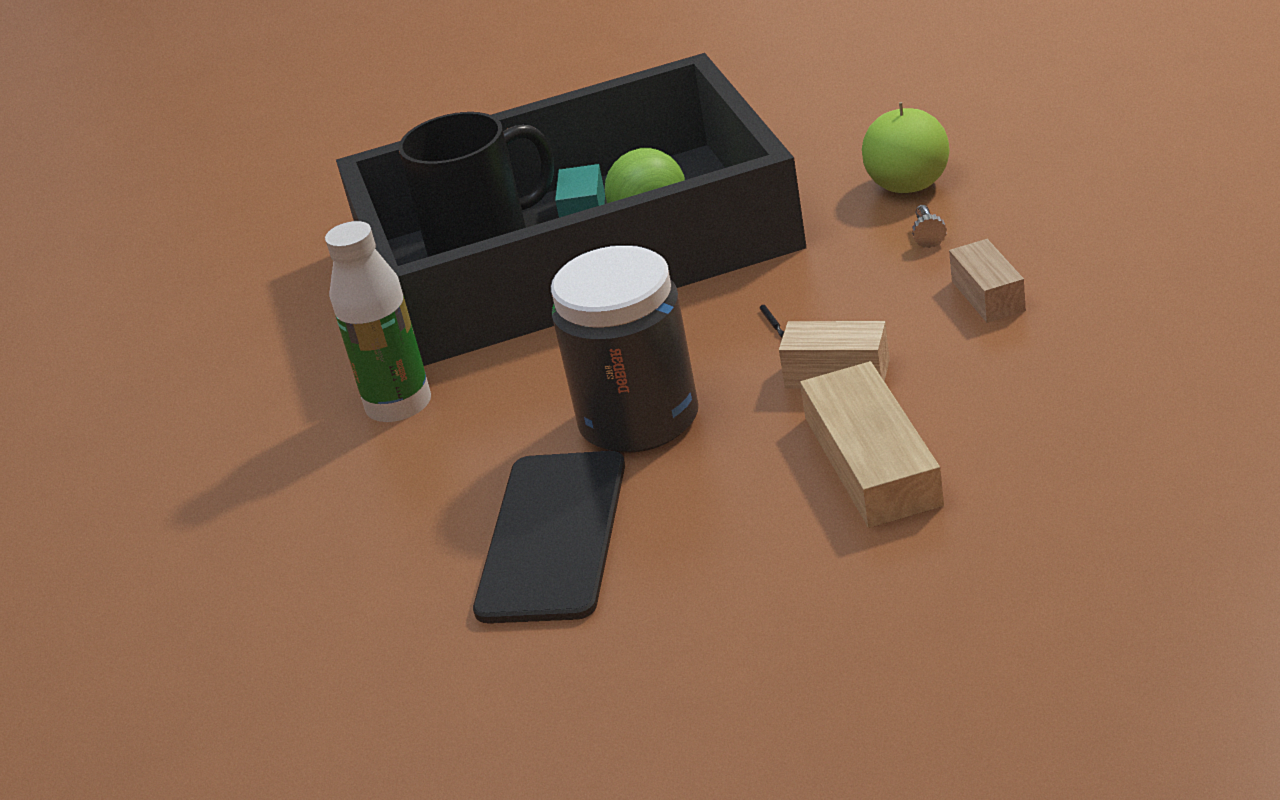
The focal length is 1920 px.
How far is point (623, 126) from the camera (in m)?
1.507
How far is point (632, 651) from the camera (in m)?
1.074
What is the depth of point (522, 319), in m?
1.352
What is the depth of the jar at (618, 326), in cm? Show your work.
Actual span: about 12.9 cm
Edges: (604, 248), (642, 450)
Span in the image = sqrt((642 - 604)^2 + (450 - 248)^2) = 206 px
Distance from the camera = focal length * actual span / span in the image = 1920 * 12.9 / 206 = 120.2 cm
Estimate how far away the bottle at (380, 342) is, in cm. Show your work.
Actual span: about 14.1 cm
Edges: (344, 223), (403, 418)
Span in the image = sqrt((403 - 344)^2 + (418 - 223)^2) = 204 px
Distance from the camera = focal length * actual span / span in the image = 1920 * 14.1 / 204 = 132.7 cm
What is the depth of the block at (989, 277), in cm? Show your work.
Actual span: about 3.7 cm
Edges: (966, 298), (1008, 262)
Span in the image = sqrt((1008 - 966)^2 + (298 - 262)^2) = 55 px
Distance from the camera = focal length * actual span / span in the image = 1920 * 3.7 / 55 = 129.2 cm
